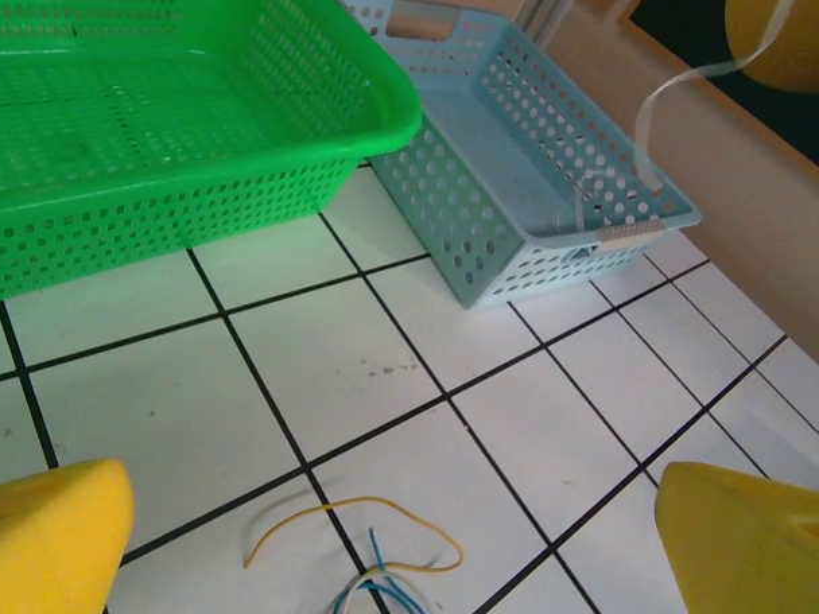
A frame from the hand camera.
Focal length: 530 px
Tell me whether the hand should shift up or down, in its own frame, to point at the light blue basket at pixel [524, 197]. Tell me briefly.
Shift down.

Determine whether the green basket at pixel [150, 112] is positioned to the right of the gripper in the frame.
Nope

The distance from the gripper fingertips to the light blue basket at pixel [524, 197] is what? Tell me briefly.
0.433 meters.

